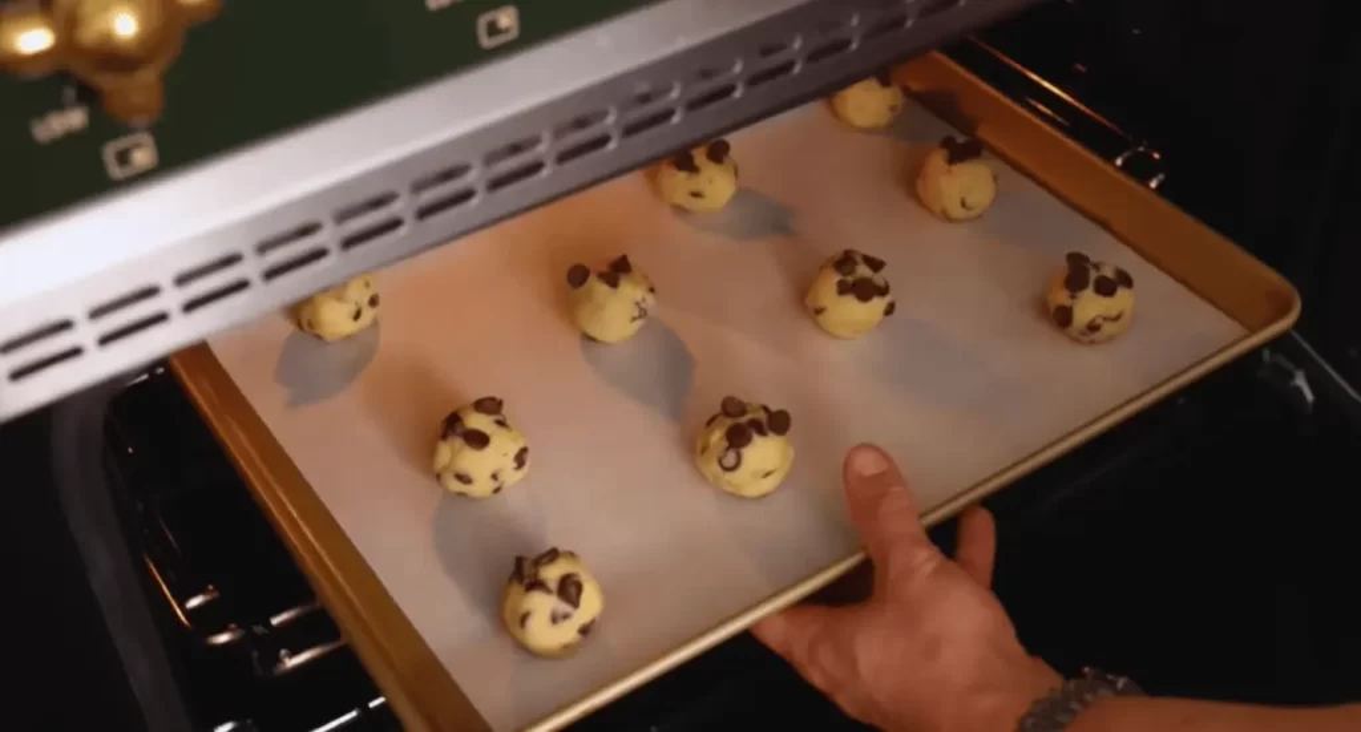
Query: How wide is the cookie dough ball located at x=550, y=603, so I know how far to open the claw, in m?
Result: approximately 0.044 meters
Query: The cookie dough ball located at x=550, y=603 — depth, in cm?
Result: approximately 82.1 centimeters
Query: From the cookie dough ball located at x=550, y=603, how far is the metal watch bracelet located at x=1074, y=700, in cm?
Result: approximately 22.3 centimeters
